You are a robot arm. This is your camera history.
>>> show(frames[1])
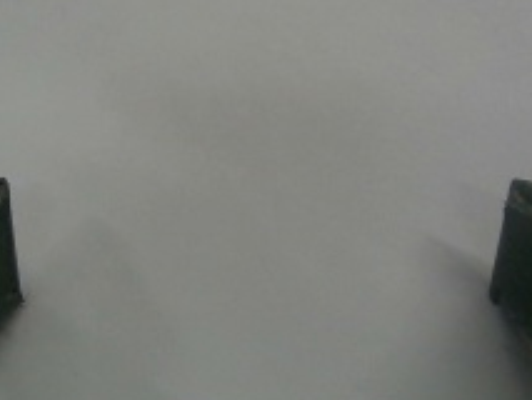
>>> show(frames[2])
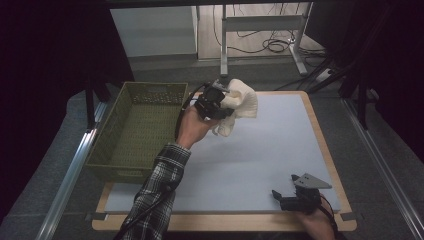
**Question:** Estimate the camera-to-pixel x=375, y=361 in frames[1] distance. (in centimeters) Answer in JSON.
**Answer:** {"estimate_cm": 10.8}

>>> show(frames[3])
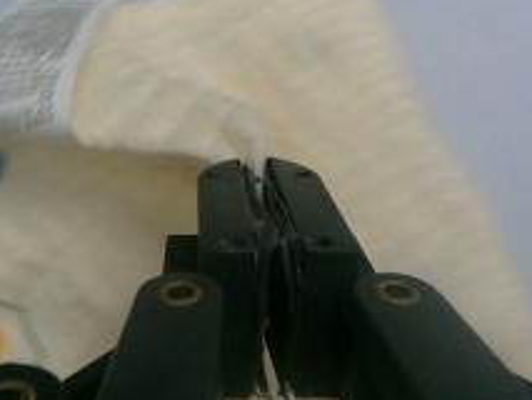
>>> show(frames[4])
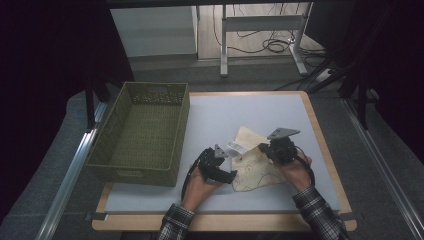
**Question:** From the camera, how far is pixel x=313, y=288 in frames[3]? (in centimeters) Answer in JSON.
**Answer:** {"estimate_cm": 7.8}

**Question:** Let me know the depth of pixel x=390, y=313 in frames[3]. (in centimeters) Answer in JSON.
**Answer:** {"estimate_cm": 7.1}

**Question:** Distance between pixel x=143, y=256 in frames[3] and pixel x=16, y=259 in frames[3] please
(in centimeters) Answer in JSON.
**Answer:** {"estimate_cm": 3.2}

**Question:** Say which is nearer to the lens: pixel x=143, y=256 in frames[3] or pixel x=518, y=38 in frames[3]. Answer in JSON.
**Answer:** {"estimate": "pixel x=143, y=256 in frames[3]"}

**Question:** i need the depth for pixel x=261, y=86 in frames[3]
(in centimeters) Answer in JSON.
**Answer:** {"estimate_cm": 17.3}

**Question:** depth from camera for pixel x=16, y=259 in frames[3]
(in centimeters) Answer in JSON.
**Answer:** {"estimate_cm": 12.9}

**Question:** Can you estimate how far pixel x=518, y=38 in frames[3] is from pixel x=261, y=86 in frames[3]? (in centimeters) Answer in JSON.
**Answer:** {"estimate_cm": 12.0}

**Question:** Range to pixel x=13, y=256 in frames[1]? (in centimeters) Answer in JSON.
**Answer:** {"estimate_cm": 8.9}

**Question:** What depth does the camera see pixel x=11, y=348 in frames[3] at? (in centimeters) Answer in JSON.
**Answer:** {"estimate_cm": 11.3}

